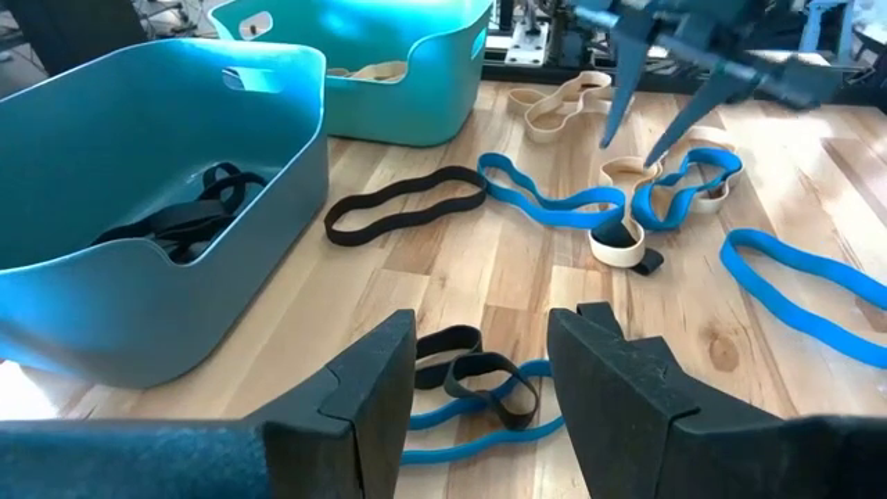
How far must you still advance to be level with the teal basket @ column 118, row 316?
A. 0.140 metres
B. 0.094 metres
B. 0.094 metres
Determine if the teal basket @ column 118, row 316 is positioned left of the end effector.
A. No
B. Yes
B. Yes
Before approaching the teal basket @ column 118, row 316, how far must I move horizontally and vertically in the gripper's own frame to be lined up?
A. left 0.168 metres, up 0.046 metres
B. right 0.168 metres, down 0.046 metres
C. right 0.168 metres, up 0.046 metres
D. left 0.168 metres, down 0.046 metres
D. left 0.168 metres, down 0.046 metres
